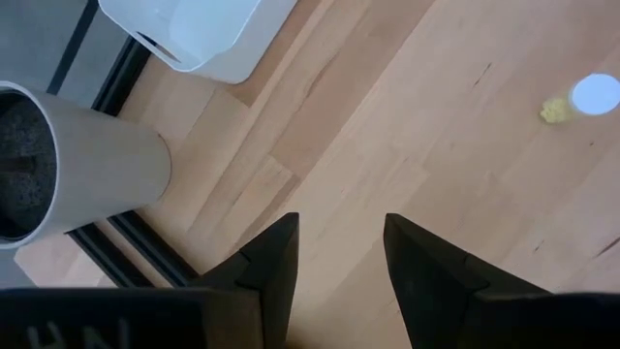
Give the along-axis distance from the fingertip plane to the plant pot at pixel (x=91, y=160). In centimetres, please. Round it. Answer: I'd say 15 cm.
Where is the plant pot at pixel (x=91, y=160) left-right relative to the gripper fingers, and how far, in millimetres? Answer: Probably 196 mm left.
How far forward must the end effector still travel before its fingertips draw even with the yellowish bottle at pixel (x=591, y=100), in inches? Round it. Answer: That'd be 4 in.
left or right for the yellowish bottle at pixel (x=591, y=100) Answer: right
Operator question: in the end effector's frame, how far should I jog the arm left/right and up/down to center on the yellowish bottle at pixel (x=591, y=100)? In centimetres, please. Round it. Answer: Go 17 cm right and 3 cm up.
